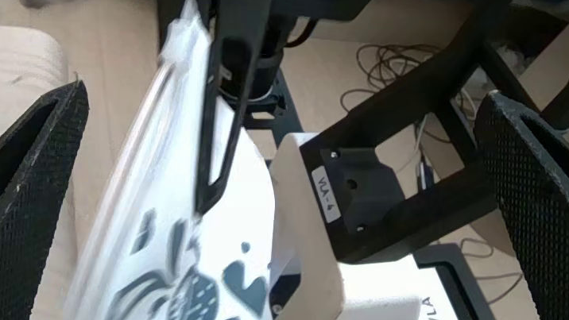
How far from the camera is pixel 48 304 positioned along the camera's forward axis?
1.009 ft

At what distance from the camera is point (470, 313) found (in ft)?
1.903

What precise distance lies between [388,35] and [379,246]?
1759mm

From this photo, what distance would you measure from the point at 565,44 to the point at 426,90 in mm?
1313

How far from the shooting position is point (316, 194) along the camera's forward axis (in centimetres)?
35.0

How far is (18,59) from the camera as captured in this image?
0.415 meters

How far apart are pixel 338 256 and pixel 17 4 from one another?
1.508 m

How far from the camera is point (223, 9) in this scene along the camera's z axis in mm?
182

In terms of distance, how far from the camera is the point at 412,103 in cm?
35.1

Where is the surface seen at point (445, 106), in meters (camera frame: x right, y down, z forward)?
(0.106, -0.036, 0.349)

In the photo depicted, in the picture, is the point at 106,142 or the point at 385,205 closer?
the point at 385,205

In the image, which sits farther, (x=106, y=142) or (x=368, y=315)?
(x=106, y=142)

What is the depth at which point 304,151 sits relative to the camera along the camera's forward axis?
14.54 inches

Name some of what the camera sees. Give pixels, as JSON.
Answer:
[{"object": "bag", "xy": [176, 271]}]

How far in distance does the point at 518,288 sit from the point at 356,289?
1.392 m

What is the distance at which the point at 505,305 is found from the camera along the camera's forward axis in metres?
1.492

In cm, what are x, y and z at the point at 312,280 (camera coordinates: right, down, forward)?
(1.8, 7.9, 35.1)
